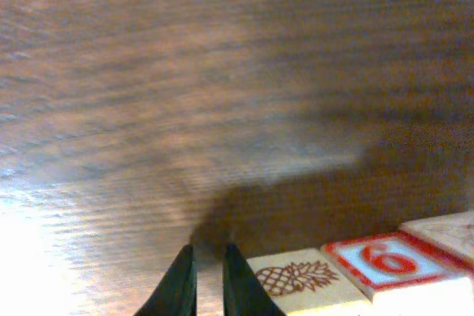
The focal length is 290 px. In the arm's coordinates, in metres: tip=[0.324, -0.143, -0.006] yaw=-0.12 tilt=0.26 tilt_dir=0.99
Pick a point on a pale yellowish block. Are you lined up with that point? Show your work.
Pale yellowish block: pixel (310, 290)
Spot straight below the gripper: (207, 252)
Gap right in the image ≈ 0.028 m
Gap up in the image ≈ -0.002 m
Image right, in the arm's axes = (cos(yaw), sin(yaw)) = (cos(-0.12), sin(-0.12)) = (0.993, -0.120)
Image up, in the arm's axes = (-sin(yaw), cos(yaw)) = (0.120, 0.993)
Move = gap right × image right + gap up × image up = 0.028 × (0.993, -0.120) + (-0.002) × (0.120, 0.993) = (0.028, -0.005) m
New position = tip + move = (0.324, -0.143) + (0.028, -0.005) = (0.352, -0.148) m
Distance to move = √(0.028² + (-0.005)²) = 0.028 m
Lined up (within 0.02 m)? 0.028 ≥ 0.02, so no
